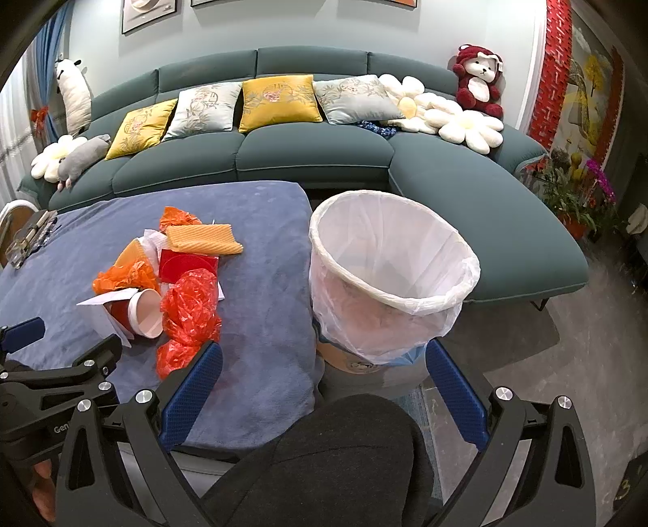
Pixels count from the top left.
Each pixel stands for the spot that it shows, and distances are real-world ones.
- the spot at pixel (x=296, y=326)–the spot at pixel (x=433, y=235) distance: 28 cm
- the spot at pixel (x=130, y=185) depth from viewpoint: 89 cm
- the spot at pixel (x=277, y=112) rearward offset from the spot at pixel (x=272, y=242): 63 cm
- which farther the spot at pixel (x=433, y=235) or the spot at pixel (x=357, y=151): the spot at pixel (x=357, y=151)
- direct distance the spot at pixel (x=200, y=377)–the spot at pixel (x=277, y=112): 133 cm
